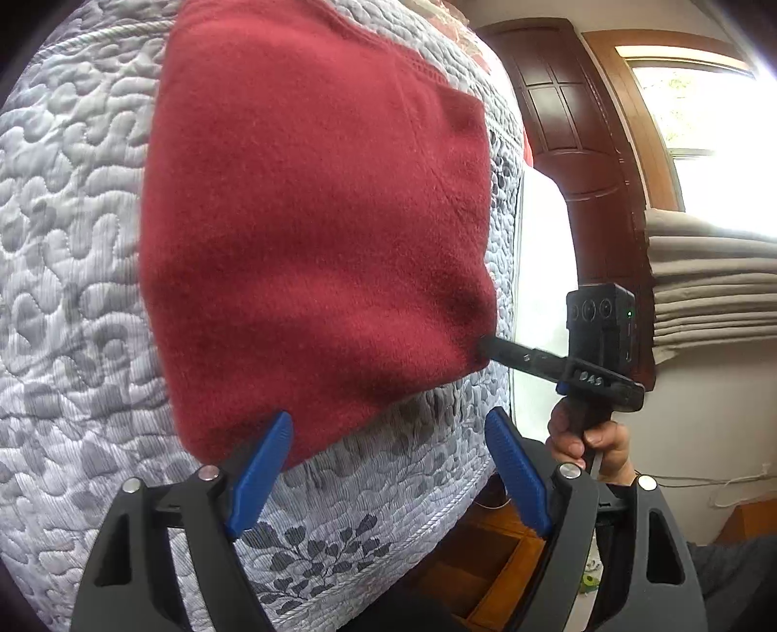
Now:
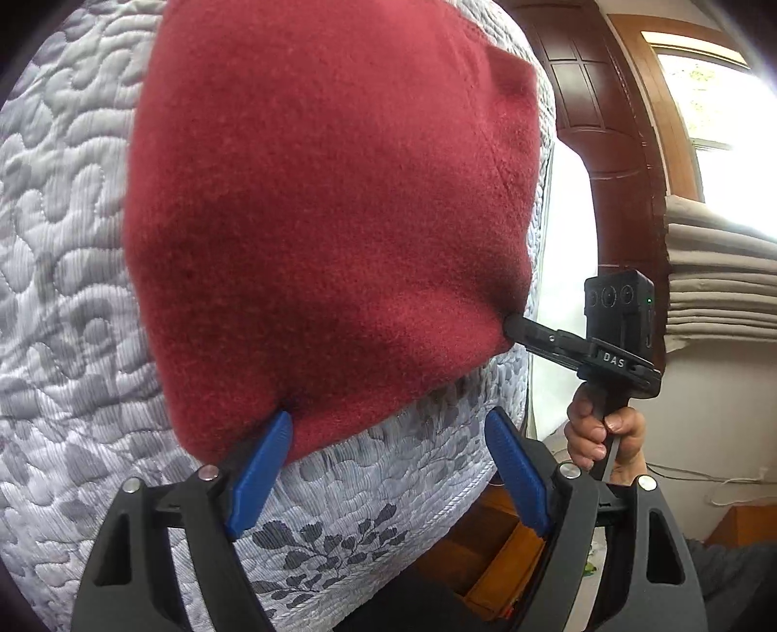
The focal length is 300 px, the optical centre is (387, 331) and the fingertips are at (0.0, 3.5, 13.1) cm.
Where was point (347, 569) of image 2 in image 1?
[333, 577]
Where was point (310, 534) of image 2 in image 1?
[294, 537]
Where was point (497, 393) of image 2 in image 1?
[473, 412]
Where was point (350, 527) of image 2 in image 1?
[332, 534]
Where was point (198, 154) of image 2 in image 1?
[192, 209]
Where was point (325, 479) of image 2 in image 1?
[305, 485]
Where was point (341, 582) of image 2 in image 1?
[328, 591]
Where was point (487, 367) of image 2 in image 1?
[461, 388]
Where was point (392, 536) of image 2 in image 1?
[375, 547]
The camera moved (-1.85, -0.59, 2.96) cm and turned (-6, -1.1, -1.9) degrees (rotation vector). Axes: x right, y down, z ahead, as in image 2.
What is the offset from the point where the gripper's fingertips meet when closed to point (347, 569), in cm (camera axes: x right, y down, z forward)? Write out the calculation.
Match in image 1: (333, 577)
Lens distortion: too large to triangulate
Estimated depth ≈ 21.4 cm
Right of the camera ≈ -3.8 cm
Down from the camera ≈ 22.2 cm
Offset = (right, down, depth) - fingertips = (-3.8, 22.2, 21.4) - (0.0, 3.5, 13.1) = (-3.8, 18.7, 8.3) cm
Would the fingertips close on that exact spot? no
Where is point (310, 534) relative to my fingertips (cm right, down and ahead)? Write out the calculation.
Match in image 1: (294, 537)
Lens distortion: too large to triangulate
Estimated depth ≈ 17.0 cm
Right of the camera ≈ -5.5 cm
Down from the camera ≈ 14.2 cm
Offset = (right, down, depth) - fingertips = (-5.5, 14.2, 17.0) - (0.0, 3.5, 13.1) = (-5.5, 10.7, 3.9) cm
Would the fingertips close on that exact spot? no
